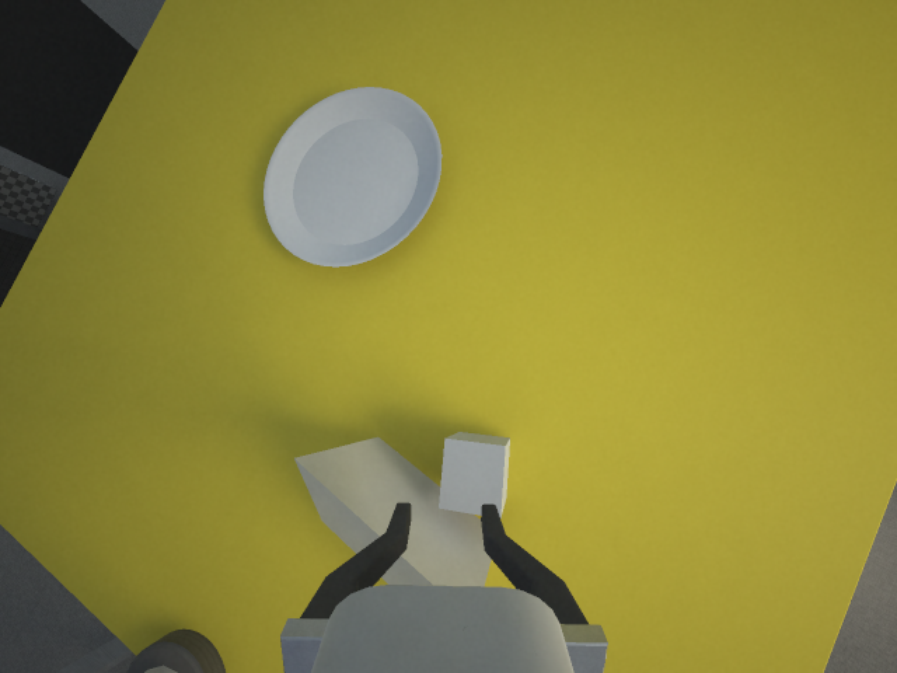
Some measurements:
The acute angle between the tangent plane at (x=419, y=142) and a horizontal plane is 23°.
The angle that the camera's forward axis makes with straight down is 16°.
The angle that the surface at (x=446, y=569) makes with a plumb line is 0°.
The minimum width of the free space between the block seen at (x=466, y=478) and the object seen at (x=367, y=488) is 0.5cm.
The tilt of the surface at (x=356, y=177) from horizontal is 0°.
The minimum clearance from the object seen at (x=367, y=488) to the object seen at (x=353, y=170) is 15.0cm.
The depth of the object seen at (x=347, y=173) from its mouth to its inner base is 1.1cm.
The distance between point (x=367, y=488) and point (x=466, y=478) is 6.3cm.
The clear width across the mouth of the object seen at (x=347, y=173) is 17.6cm.
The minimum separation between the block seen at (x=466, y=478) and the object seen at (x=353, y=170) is 16.3cm.
